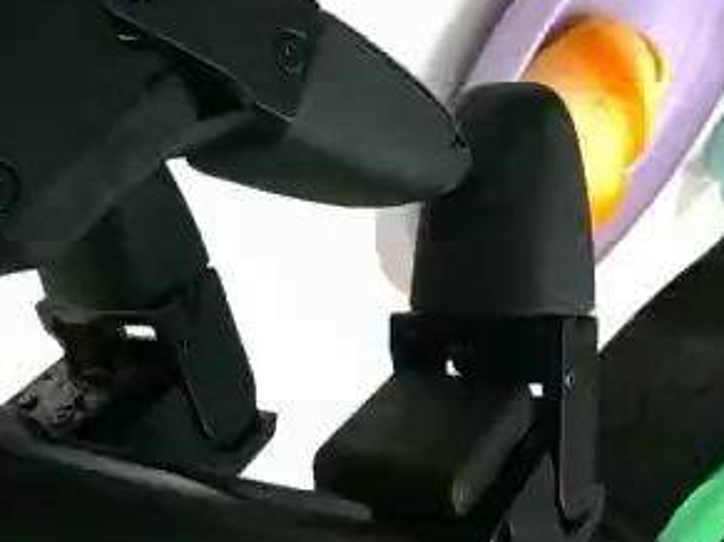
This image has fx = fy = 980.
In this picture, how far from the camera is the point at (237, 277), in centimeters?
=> 29.3 centimeters
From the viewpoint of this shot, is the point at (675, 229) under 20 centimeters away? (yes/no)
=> No
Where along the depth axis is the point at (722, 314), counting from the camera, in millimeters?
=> 968 millimeters
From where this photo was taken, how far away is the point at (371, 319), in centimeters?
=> 37.4 centimeters
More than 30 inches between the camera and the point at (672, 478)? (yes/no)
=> Yes
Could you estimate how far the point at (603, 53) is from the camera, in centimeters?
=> 32.6 centimeters
